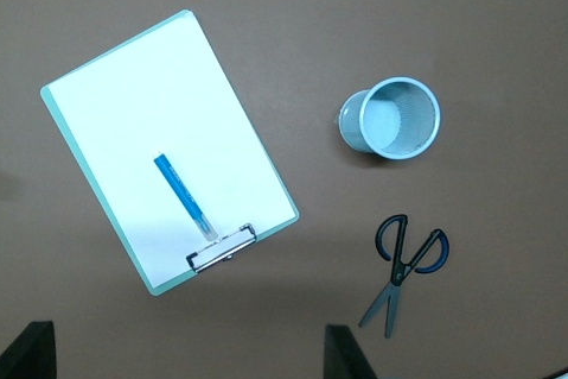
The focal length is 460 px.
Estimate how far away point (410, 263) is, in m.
0.599
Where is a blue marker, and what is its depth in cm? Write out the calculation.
Location: (163, 162)
Opposite edges: (157, 156), (213, 239)
Apparent span = sqrt((213 - 157)**2 + (239 - 156)**2) = 100 px
Physical span ~ 12.9 cm
Distance = focal length * physical span / apparent span = 460 * 12.9 / 100 = 59.3 cm
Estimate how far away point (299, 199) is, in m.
0.600
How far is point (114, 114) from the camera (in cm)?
59.5
